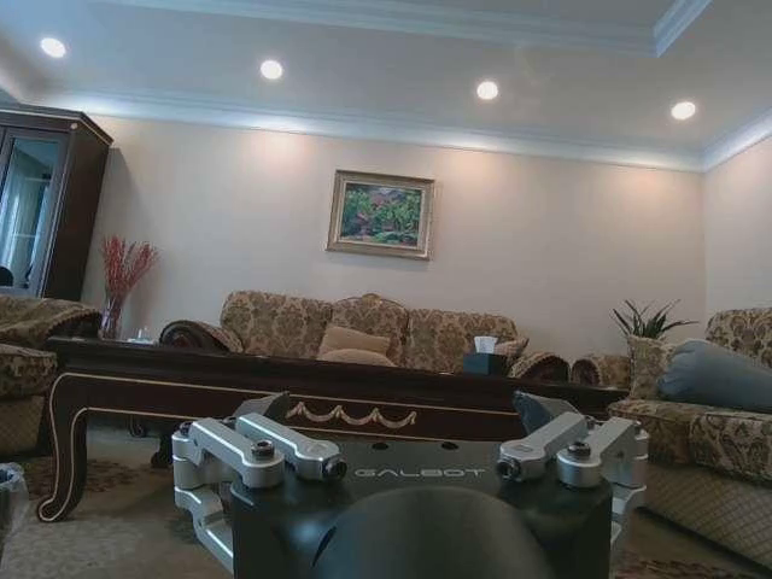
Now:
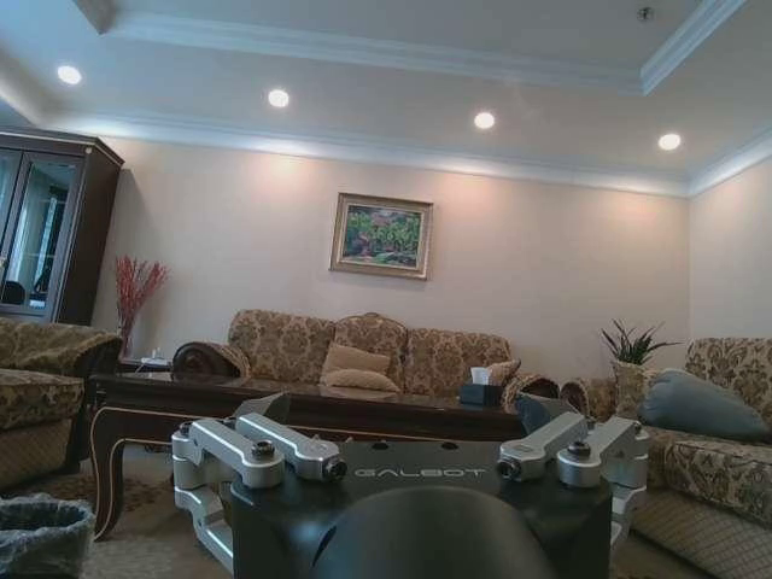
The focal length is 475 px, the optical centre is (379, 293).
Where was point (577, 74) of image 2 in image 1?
[585, 34]
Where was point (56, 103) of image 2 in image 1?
[42, 79]
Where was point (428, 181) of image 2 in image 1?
[430, 157]
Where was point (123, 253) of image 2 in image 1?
[111, 234]
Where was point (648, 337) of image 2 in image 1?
[662, 316]
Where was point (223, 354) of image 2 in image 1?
[214, 334]
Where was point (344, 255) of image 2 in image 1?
[341, 234]
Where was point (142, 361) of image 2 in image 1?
[128, 341]
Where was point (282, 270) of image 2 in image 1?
[278, 251]
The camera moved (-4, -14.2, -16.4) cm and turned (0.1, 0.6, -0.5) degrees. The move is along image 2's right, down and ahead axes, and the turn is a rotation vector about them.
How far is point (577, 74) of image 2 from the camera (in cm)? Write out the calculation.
In image 1: (585, 34)
Lens distortion: small
With the camera's turn undone = (585, 34) rotated by (-0.1, -0.6, 0.5) degrees = (581, 38)
Parallax in y = 38 - 74 = -36 px
Pixels from centre = 38 - 293 = -255 px
Depth = (focal length · move down - pixels from centre · move ahead) / parallax = (475 · (-14.2) - (-255) · (-16.4)) / (-36) = (-6745 - 4182) / (-36) = -10927 / (-36) = 303.5 cm
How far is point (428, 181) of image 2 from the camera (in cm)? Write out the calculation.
In image 1: (430, 157)
Lens distortion: small
With the camera's turn undone = (430, 157) rotated by (-0.1, -0.6, 0.5) degrees = (426, 158)
Parallax in y = 158 - 181 = -23 px
Pixels from centre = 158 - 293 = -135 px
Depth = (focal length · move down - pixels from centre · move ahead) / parallax = (475 · (-14.2) - (-135) · (-16.4)) / (-23) = (-6745 - 2214) / (-23) = -8959 / (-23) = 389.5 cm
